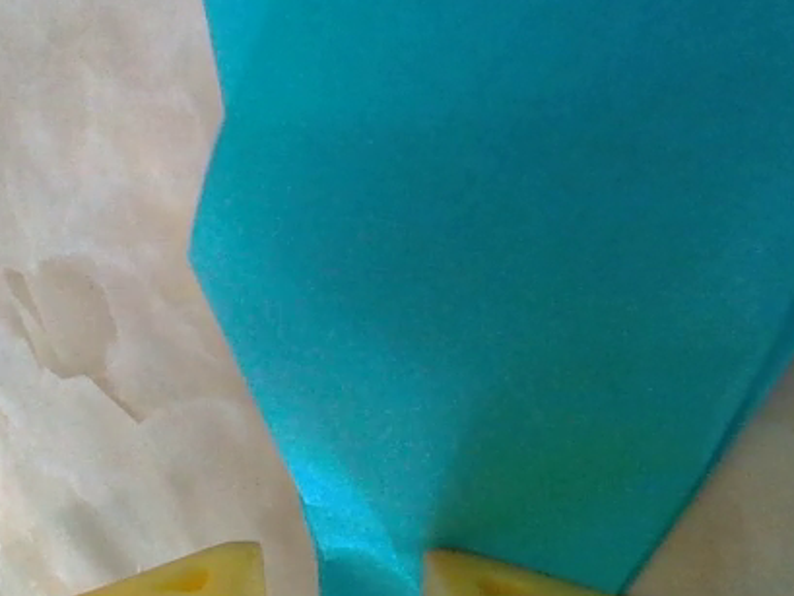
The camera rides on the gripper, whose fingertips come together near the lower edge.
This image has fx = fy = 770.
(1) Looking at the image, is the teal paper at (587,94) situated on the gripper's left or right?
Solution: right
